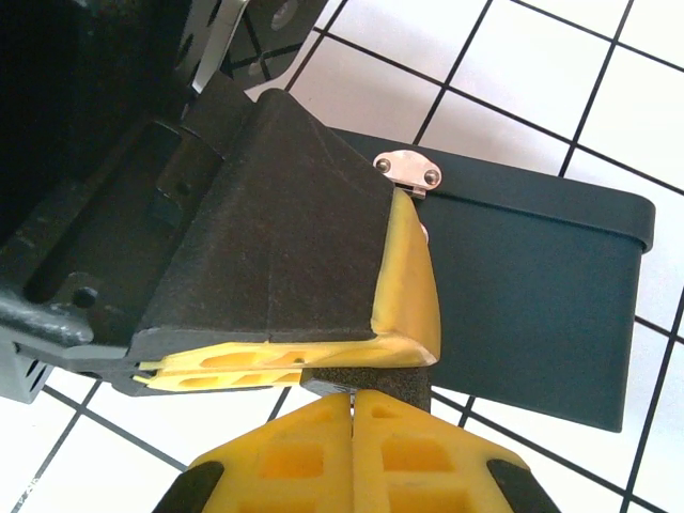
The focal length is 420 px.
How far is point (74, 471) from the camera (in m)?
0.232
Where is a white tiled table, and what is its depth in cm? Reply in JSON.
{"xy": [513, 64], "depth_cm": 31.3}
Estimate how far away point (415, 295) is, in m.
0.085
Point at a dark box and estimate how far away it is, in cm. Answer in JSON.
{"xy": [534, 290], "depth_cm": 13.4}
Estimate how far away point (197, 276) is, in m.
0.062
